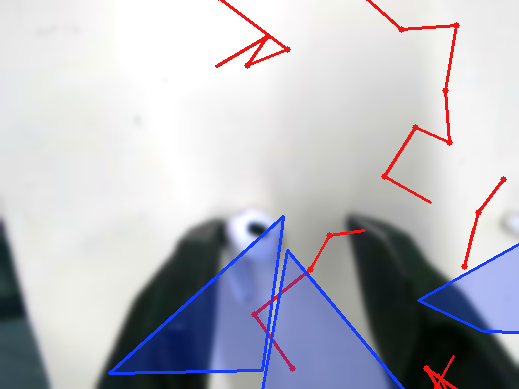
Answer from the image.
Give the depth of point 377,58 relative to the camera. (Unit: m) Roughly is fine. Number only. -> 0.10
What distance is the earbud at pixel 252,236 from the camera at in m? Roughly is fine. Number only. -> 0.10
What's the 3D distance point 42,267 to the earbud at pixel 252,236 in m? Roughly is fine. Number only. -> 0.07
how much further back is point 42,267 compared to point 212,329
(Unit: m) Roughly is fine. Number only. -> 0.02
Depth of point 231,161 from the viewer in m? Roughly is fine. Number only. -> 0.10
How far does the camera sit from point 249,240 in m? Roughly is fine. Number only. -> 0.10
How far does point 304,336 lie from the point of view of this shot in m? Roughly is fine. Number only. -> 0.10
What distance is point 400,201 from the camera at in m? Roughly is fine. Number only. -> 0.10
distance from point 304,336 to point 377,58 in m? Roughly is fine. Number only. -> 0.09
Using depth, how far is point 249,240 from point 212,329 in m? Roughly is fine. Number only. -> 0.03
